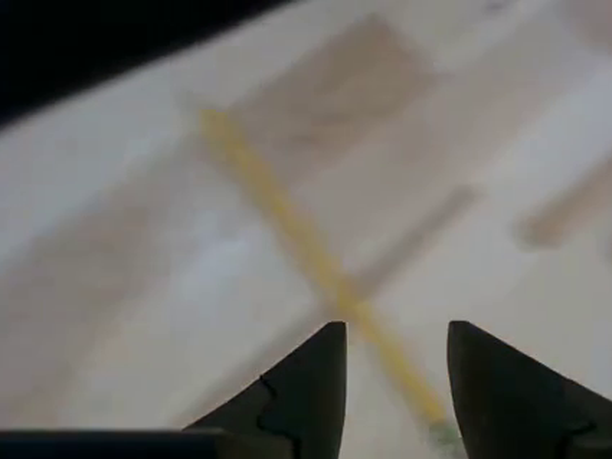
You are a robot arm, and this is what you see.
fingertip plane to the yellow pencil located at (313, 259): 8 centimeters.
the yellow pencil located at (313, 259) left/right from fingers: Left by 3 centimeters.
